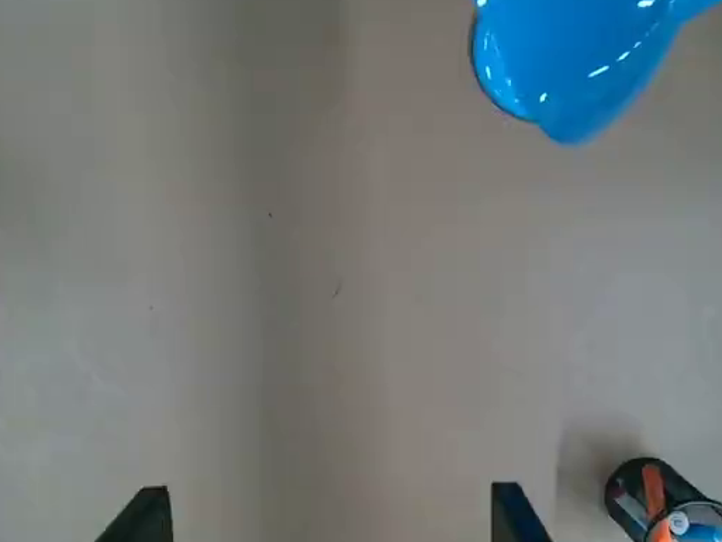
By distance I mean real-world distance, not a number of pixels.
* **the point at <341, 393> → the point at <144, 28> length:** 40.2 cm
* **distance the point at <441, 117> to the point at <410, 69>:** 5.3 cm
* **the point at <410, 69> depth (from camera):** 52.4 cm
* **the point at <614, 362> depth estimate:** 54.3 cm
* **camera range to the point at <341, 393>:** 55.4 cm
* **real distance the point at <482, 351> to the point at <693, 113>:** 30.3 cm
* **the point at <693, 113> distance from lens:** 51.8 cm
